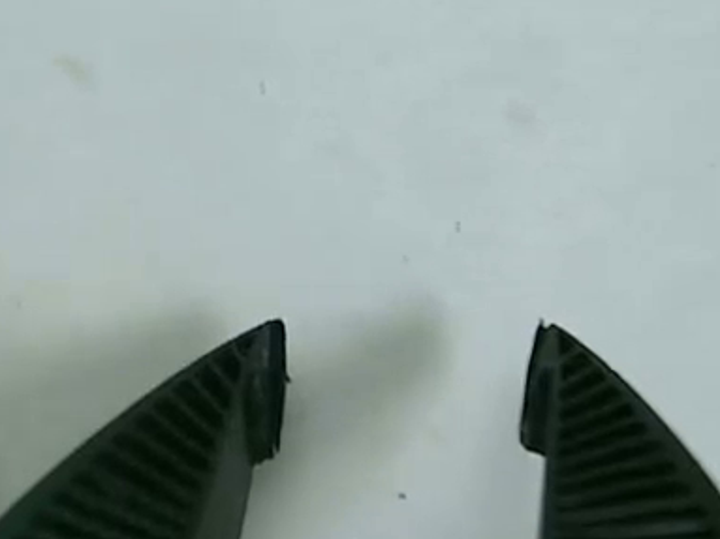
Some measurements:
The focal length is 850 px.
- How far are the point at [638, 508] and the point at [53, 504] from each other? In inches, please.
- approx. 2.4 in
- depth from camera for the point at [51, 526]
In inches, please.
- approx. 3.5 in
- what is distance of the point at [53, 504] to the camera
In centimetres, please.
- approx. 9.2 cm
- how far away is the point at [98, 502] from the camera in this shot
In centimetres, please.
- approx. 9.3 cm
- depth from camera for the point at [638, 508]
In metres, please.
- approx. 0.092 m
